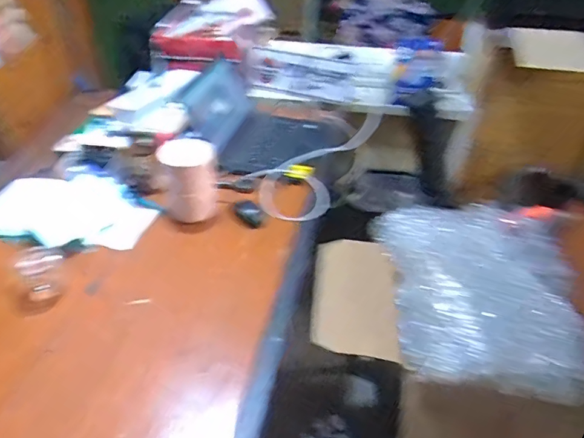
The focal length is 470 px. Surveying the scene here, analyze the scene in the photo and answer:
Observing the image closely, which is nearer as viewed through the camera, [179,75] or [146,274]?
[146,274]

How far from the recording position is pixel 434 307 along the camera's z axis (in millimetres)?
1045

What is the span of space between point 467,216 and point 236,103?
0.769 meters

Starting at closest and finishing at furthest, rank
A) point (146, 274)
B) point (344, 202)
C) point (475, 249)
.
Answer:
1. point (146, 274)
2. point (475, 249)
3. point (344, 202)

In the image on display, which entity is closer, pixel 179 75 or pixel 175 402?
pixel 175 402

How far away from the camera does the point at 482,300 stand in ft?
3.520

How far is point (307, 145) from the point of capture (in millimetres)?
1665

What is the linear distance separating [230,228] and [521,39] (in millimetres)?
1726

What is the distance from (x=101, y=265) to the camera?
0.988 meters

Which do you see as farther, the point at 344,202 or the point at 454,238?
the point at 344,202

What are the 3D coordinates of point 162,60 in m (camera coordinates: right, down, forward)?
(-0.456, -0.559, 1.637)

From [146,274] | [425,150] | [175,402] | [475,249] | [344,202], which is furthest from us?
[425,150]

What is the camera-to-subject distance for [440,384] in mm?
1009

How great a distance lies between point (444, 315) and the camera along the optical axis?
1.034 metres

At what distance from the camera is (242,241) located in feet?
3.718

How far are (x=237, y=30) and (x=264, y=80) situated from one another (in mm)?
227

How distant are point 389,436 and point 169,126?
102.0 centimetres

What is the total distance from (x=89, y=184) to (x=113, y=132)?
0.621ft

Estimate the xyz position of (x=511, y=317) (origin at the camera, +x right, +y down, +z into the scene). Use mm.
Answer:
(471, 213, 1057)

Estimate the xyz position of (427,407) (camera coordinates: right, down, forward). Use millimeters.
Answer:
(286, 400, 1029)

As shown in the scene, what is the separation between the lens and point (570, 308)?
45.16 inches

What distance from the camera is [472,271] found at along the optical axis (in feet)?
3.725

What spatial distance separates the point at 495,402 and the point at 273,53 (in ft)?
4.205
